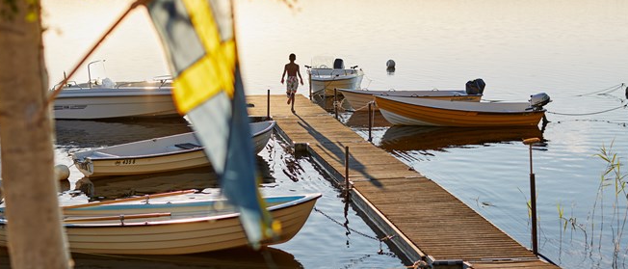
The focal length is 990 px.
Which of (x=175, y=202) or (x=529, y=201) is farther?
(x=529, y=201)

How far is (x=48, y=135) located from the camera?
197 inches

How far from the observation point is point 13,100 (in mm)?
4907

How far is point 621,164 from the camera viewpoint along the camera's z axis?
2271 cm

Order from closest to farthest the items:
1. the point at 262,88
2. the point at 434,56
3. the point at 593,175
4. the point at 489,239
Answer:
the point at 489,239, the point at 593,175, the point at 262,88, the point at 434,56

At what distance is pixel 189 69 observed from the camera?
4992 mm

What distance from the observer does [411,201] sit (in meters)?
16.4

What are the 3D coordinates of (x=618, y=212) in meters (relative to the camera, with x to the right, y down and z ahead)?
(5.49, 1.40, 17.83)

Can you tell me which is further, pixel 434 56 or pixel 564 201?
pixel 434 56

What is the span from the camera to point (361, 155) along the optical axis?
68.6ft

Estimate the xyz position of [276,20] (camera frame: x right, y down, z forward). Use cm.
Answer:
(-284, -872, 7616)

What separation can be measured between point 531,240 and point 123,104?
16.0m

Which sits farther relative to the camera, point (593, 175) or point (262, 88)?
point (262, 88)

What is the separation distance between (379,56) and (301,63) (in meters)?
5.26

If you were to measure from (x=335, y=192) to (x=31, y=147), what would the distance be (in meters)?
14.3

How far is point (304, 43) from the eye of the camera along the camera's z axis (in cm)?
5604

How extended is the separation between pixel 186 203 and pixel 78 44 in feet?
141

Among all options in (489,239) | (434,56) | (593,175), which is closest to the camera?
(489,239)

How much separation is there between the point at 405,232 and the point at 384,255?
61cm

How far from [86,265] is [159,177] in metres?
6.33

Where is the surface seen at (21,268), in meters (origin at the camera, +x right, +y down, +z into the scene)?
(-1.48, 0.68, 5.03)

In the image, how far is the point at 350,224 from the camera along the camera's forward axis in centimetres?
1683

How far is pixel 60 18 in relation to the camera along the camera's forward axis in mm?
73499
